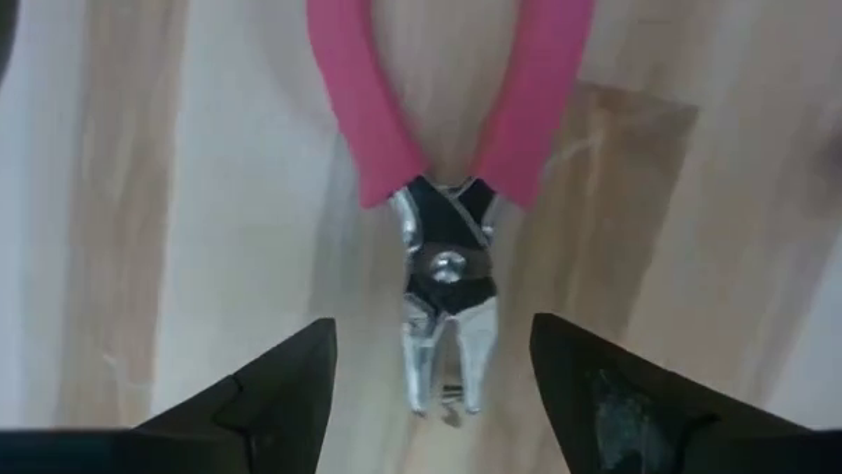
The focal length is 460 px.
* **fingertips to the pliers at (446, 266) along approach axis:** 0.7 centimeters
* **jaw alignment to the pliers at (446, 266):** right 0.2 centimeters / up 1.5 centimeters
